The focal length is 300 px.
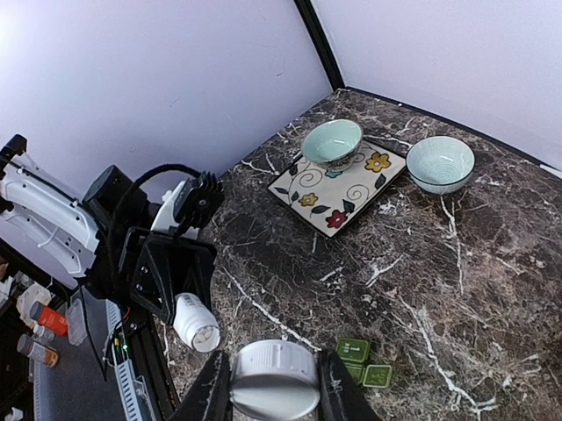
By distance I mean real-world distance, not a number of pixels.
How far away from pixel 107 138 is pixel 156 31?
0.269 m

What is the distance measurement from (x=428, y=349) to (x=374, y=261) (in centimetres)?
15.4

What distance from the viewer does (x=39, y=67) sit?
45.8 cm

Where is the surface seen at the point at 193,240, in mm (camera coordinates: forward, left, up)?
(315, 85, -32)

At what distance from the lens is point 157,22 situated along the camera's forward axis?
54.4cm

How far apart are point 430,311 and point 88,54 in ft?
2.556

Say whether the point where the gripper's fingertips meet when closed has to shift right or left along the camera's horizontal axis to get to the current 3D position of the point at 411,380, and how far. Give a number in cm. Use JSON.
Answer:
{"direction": "right", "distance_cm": 16.5}

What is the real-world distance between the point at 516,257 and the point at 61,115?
87.9cm

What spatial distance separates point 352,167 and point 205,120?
0.384 metres

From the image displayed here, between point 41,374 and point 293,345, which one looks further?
point 41,374

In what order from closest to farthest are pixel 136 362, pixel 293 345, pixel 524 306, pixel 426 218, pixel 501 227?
1. pixel 293 345
2. pixel 524 306
3. pixel 501 227
4. pixel 426 218
5. pixel 136 362

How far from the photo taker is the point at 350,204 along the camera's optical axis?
19.52 inches

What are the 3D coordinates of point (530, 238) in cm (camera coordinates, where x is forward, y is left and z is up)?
(31.7, -36.6, -3.8)

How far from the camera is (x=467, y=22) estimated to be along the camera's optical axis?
35.5cm

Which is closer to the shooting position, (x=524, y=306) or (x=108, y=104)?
(x=524, y=306)

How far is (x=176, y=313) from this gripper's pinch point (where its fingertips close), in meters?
0.158

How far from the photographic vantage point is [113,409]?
424mm

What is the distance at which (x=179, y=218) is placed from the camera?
0.896ft

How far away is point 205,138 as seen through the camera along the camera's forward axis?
0.734 metres

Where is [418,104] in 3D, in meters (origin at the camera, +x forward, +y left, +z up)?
(0.603, -0.332, 0.243)

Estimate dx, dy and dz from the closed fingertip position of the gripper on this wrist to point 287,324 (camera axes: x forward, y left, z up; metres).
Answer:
(0.324, -0.021, -0.114)

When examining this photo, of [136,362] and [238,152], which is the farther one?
[238,152]

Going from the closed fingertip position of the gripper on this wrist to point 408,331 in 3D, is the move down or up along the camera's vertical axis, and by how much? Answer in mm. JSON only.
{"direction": "down", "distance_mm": 100}

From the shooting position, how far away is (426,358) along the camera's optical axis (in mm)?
302

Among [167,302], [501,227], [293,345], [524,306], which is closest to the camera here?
[293,345]

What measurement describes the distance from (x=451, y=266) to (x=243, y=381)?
1.245ft

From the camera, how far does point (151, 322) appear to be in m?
0.534
